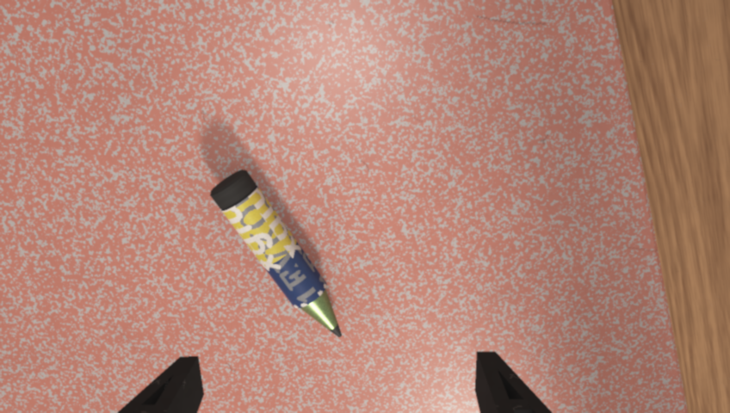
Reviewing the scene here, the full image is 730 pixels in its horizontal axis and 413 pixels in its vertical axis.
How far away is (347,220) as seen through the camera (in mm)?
246

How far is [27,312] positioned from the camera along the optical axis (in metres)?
0.260

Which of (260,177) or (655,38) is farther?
(655,38)

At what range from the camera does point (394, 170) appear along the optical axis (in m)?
0.238

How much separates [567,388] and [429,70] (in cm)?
17.0

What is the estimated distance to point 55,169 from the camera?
0.774 ft

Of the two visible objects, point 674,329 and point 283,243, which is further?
point 674,329

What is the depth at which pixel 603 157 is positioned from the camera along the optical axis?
0.780ft

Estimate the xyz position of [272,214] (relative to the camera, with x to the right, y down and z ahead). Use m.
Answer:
(-0.038, 0.003, 0.232)

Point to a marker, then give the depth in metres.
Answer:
[275, 247], 0.231 metres

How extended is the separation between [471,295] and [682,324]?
1.002 m

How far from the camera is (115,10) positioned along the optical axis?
0.703 feet

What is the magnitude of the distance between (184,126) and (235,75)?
0.030 m

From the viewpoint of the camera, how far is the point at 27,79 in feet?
0.731

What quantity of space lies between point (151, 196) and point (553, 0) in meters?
0.179

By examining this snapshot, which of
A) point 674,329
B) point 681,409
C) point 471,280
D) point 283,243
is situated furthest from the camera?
point 674,329

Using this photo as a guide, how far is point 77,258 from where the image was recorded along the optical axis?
25.0 cm

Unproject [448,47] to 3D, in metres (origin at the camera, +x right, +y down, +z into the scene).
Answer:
(0.033, -0.062, 0.221)
